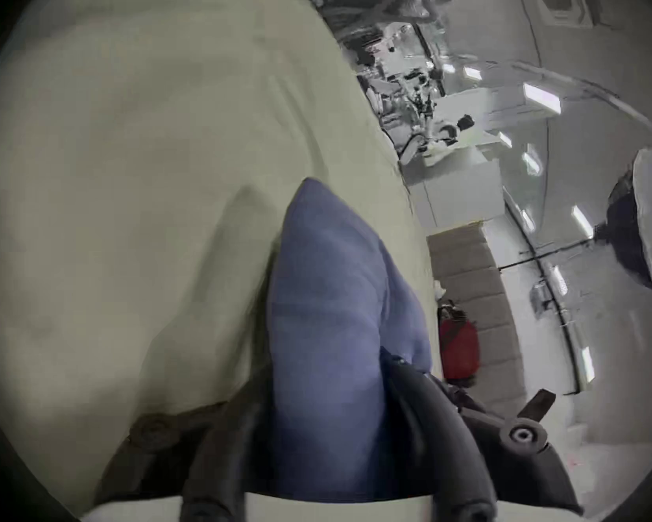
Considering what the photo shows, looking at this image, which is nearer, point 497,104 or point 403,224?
point 403,224

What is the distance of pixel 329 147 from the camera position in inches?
8.95

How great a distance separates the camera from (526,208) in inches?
225.82

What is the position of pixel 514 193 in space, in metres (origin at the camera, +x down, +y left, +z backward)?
(-2.308, -6.494, -5.686)

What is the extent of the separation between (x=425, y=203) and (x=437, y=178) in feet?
1.44

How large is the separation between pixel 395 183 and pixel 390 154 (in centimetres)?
20.4

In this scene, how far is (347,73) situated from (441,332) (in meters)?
0.98

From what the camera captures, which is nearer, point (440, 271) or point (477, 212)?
point (440, 271)

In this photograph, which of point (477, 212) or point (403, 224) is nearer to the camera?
point (403, 224)

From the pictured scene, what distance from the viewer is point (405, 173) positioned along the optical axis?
3.34 metres

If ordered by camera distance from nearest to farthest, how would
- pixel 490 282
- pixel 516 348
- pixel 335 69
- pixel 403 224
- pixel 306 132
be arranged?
1. pixel 306 132
2. pixel 335 69
3. pixel 403 224
4. pixel 516 348
5. pixel 490 282

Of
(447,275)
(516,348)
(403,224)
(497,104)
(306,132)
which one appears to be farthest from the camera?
(497,104)

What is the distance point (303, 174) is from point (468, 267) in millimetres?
1112

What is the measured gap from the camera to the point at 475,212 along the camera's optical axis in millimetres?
2911

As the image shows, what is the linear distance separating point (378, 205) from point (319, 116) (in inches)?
7.32

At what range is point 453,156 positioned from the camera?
9.850 ft

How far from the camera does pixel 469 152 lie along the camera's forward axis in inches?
111.89

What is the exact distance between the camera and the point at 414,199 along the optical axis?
10.203 ft

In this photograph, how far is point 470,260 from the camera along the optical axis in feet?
3.29

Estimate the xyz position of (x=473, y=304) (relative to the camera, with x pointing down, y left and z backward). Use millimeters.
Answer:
(207, -679, -875)

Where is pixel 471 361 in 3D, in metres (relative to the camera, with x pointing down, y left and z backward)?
(0.387, -0.537, -0.668)

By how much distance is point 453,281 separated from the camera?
997 millimetres

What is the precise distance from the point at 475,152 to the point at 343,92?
361.7cm
